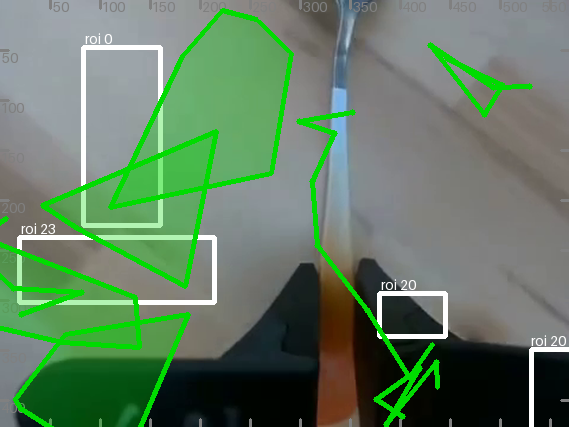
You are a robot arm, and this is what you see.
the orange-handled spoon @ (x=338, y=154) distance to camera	0.11 m
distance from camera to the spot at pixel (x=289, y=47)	0.11 m
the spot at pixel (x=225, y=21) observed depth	0.11 m
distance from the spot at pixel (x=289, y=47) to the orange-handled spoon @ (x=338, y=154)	0.03 m
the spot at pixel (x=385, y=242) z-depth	0.10 m
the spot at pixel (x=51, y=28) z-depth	0.12 m
